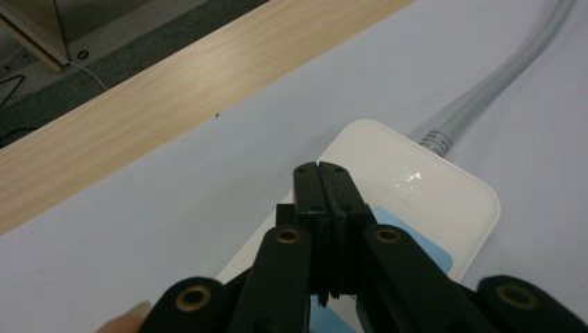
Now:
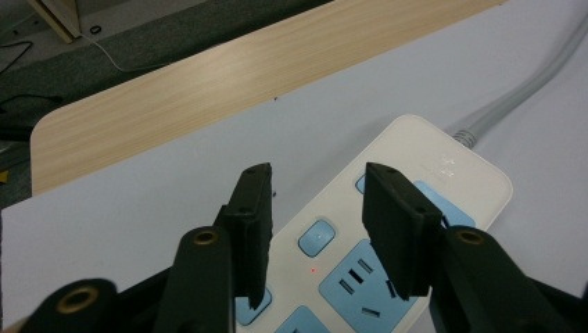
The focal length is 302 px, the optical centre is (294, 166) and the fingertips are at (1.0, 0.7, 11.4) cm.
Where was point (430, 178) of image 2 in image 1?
[391, 202]
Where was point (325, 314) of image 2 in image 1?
out of view
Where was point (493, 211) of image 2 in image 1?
[476, 240]
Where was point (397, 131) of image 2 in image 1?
[347, 142]
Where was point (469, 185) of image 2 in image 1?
[442, 207]
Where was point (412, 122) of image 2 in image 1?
[366, 129]
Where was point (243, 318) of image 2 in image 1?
out of view
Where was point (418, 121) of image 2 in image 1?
[373, 127]
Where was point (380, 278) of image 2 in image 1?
out of view
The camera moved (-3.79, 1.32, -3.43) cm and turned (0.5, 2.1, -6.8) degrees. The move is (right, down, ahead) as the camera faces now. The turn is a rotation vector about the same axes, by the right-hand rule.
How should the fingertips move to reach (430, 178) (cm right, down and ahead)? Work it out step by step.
In image 1: (391, 202)
Lens distortion: small
Corrected for the turn = (391, 202) rotated by (-0.5, -2.1, 6.8) degrees = (374, 215)
Disparity in x = 374 - 430 = -56 px
Pixels from centre = 374 - 294 = 80 px
Depth = (focal length * move right - pixels from centre * move ahead) / disparity = (302 * (-3.79) - 80 * (-3.43)) / (-56) = (-1144.58 - (-274.4)) / (-56) = -870.18 / (-56) = 15.5 cm
Right of the camera = (x - centre x) * depth / focal length = (430 - 294) * 15.5 / 302 = 7.0 cm
Down from the camera = (y - centre y) * depth / focal length = (178 - 166) * 15.5 / 302 = 0.6 cm
Offset = (right, down, depth) - fingertips = (7.0, 0.6, 15.5) - (1.0, 0.7, 11.4) = (6.0, -0.1, 4.1) cm
Would closing now pinch that exact spot? no
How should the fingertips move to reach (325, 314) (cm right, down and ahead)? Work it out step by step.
In image 1: out of view, so can't triangulate
Depth ~ 13.1 cm
Right of the camera = (x - centre x) * depth / focal length = (325 - 294) * 13.1 / 302 = 1.3 cm
Down from the camera = (y - centre y) * depth / focal length = (314 - 166) * 13.1 / 302 = 6.4 cm
Offset = (right, down, depth) - fingertips = (1.3, 6.4, 13.1) - (1.0, 0.7, 11.4) = (0.3, 5.7, 1.7) cm
Would closing now pinch that exact spot? no
